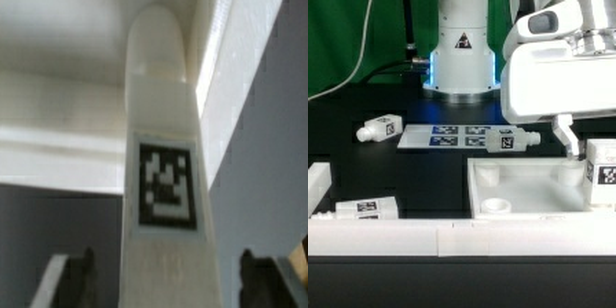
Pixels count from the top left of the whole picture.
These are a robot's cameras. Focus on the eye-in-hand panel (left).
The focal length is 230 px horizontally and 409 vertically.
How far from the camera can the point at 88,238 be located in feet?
0.81

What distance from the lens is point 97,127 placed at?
0.432ft

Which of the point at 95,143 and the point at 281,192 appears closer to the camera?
the point at 95,143

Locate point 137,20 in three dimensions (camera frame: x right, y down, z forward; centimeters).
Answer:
(-0.9, -4.1, 12.4)

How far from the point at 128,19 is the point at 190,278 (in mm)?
92

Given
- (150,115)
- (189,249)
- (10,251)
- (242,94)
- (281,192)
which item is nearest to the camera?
(189,249)

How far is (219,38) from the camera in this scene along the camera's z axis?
102 mm

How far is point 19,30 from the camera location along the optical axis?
0.13 meters

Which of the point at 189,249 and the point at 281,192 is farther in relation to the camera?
the point at 281,192

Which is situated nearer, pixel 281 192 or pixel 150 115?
pixel 150 115

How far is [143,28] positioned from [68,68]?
0.05 meters

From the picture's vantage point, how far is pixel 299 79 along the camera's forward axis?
0.15 m

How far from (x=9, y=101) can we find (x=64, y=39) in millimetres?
36

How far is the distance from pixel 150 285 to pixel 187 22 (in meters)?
0.09

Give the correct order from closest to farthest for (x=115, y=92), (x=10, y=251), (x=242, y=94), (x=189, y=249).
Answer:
(x=189, y=249), (x=242, y=94), (x=115, y=92), (x=10, y=251)

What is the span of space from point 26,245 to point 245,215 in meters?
0.23

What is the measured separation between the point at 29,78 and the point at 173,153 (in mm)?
99

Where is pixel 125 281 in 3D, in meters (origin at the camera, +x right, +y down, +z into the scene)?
(-0.008, 0.019, 0.061)

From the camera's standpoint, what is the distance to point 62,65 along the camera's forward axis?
0.454 ft

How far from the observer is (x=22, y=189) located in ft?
0.66

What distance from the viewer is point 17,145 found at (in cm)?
12.8

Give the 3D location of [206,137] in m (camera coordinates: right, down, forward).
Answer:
(0.031, -0.005, 0.132)

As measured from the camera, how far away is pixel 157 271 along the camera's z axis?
0.208ft
